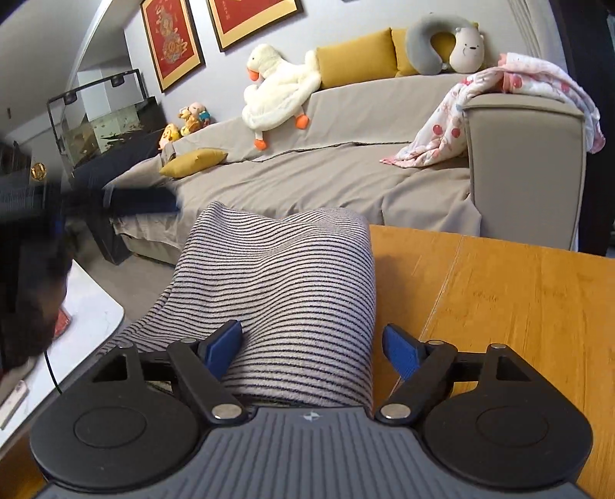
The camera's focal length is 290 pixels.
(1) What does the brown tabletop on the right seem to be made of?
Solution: Wood
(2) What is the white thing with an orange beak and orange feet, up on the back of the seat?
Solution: It is a plush toy bird that looks like a duck or goose.
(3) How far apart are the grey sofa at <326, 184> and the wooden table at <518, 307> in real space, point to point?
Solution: 25.1 inches
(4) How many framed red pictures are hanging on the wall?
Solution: Two
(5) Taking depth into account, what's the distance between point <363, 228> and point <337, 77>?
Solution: 50.4 inches
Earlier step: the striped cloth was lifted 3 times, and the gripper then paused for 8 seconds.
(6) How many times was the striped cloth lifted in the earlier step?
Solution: 3 times
